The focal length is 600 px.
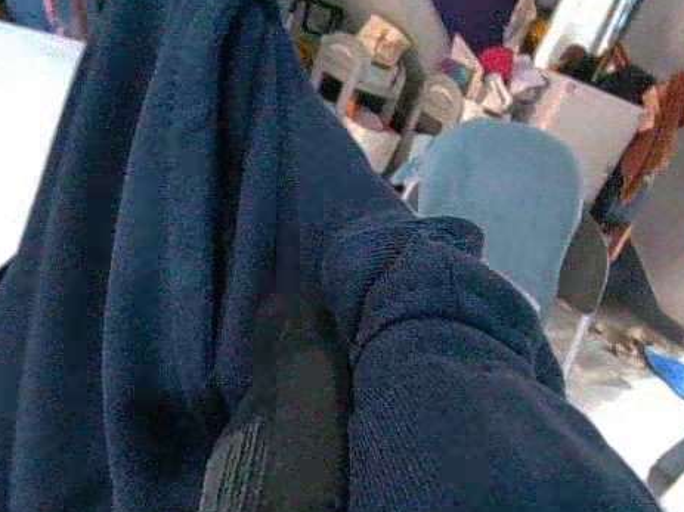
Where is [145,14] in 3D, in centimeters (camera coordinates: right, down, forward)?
(-3.6, -4.4, 10.9)

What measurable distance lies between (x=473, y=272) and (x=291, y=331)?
0.024m

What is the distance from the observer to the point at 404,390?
2.36 inches

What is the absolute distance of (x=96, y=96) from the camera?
0.369 feet

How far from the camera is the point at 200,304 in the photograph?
3.55 inches

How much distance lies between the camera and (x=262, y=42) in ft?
0.339

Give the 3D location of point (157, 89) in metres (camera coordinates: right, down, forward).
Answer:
(-0.031, -0.028, 0.100)

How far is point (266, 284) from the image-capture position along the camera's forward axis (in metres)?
0.093

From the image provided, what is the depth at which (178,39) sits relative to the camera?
0.329ft

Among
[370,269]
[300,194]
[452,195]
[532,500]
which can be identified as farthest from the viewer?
[452,195]

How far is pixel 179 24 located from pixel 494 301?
0.227 feet

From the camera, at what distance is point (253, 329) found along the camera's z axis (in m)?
0.086

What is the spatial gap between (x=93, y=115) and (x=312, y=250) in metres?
0.053

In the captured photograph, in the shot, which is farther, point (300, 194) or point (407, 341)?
point (300, 194)

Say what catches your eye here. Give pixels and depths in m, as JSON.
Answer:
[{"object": "fabric", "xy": [182, 233], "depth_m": 0.094}]

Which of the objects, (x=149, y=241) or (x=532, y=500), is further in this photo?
(x=149, y=241)

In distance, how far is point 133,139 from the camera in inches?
3.96

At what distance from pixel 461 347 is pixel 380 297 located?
12mm
